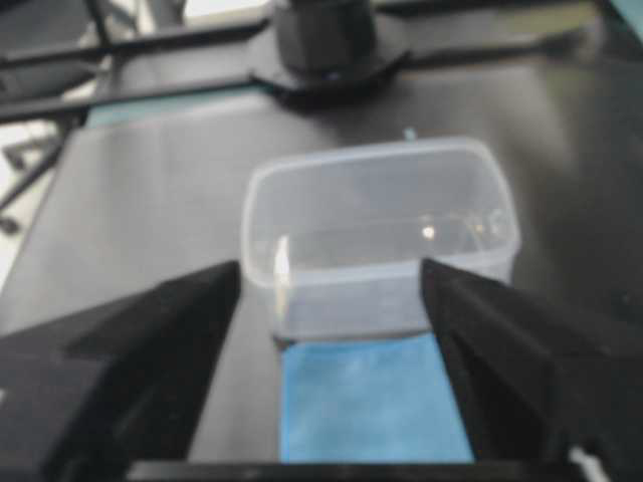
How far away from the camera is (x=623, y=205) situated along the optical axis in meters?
0.569

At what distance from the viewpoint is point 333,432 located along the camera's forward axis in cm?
44.3

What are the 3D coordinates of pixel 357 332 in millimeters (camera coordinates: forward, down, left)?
(500, 63, -30)

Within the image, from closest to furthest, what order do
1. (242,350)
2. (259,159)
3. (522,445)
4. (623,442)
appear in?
(623,442) < (522,445) < (242,350) < (259,159)

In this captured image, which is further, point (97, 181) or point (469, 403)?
point (97, 181)

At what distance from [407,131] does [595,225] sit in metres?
0.214

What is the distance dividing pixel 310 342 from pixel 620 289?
243mm

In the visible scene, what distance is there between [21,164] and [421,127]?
4.679ft

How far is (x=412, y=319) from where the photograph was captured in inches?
19.30

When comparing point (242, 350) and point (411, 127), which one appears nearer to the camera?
point (242, 350)

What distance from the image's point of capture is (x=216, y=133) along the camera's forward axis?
0.713m

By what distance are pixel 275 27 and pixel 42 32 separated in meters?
0.986

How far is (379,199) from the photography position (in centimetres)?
57.8

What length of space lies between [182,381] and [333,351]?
36.8 centimetres

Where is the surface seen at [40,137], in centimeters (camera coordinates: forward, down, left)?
(162.5, -28.2, 69.0)

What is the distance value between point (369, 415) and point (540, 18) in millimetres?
594

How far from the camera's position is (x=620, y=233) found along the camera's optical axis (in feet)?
1.793

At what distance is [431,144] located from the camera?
556mm

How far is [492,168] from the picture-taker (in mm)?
523

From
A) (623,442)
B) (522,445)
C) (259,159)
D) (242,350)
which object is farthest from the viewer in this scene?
(259,159)

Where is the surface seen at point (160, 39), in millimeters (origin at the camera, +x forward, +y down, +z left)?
(857, -277, 207)

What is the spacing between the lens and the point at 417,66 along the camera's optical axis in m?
0.757

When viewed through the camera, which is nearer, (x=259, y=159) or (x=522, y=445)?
(x=522, y=445)
